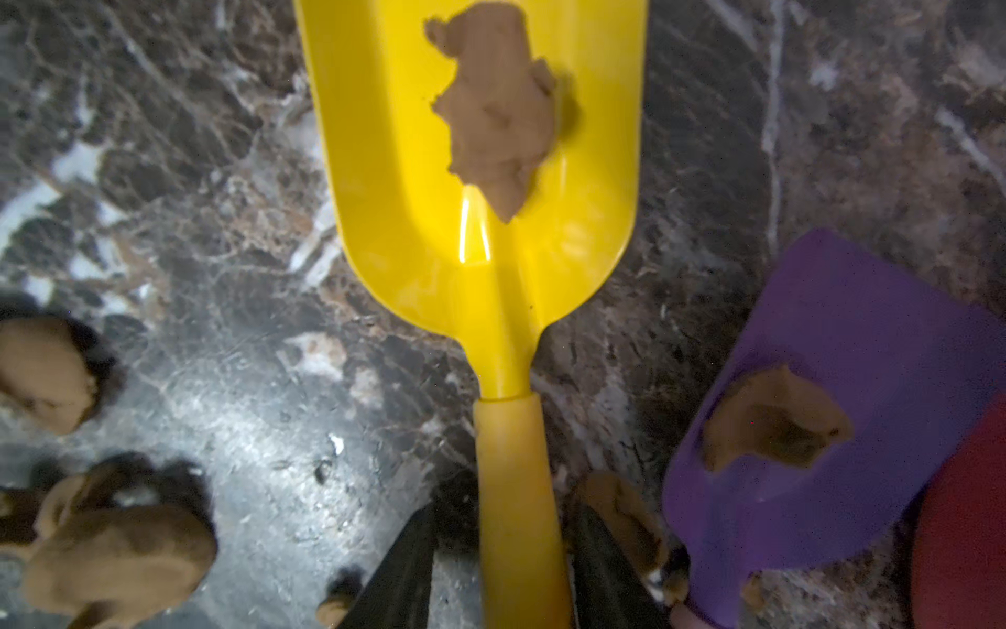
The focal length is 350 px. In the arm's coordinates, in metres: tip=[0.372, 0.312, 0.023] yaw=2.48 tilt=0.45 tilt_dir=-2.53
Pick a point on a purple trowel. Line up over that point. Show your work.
Purple trowel: pixel (903, 352)
Spot straight below the gripper: (500, 525)
Gap right in the picture ≈ 0.100 m
Gap up in the picture ≈ 0.045 m
Picture right, in the arm's axes = (cos(yaw), sin(yaw)) = (cos(2.48), sin(2.48)) = (-0.789, 0.614)
Picture up, in the arm's axes = (-sin(yaw), cos(yaw)) = (-0.614, -0.789)
Move = gap right × picture right + gap up × picture up = 0.100 × (-0.789, 0.614) + 0.045 × (-0.614, -0.789) = (-0.107, 0.026) m
Goal = tip + move = (0.372, 0.312) + (-0.107, 0.026) = (0.265, 0.338) m
Length of the move = √((-0.107)² + 0.026²) = 0.110 m
Lined up already (within 0.02 m)? 0.110 ≥ 0.02, so no
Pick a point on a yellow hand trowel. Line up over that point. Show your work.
Yellow hand trowel: pixel (469, 276)
Spot straight below the gripper: (500, 525)
Gap right in the picture ≈ -0.009 m
Gap up in the picture ≈ 0.062 m
Picture right, in the arm's axes = (cos(yaw), sin(yaw)) = (cos(2.48), sin(2.48)) = (-0.789, 0.614)
Picture up, in the arm's axes = (-sin(yaw), cos(yaw)) = (-0.614, -0.789)
Move = gap right × picture right + gap up × picture up = -0.009 × (-0.789, 0.614) + 0.062 × (-0.614, -0.789) = (-0.031, -0.054) m
Goal = tip + move = (0.372, 0.312) + (-0.031, -0.054) = (0.341, 0.258) m
Length of the move = √((-0.031)² + (-0.054)²) = 0.062 m
Lined up already (within 0.02 m)? 0.062 ≥ 0.02, so no
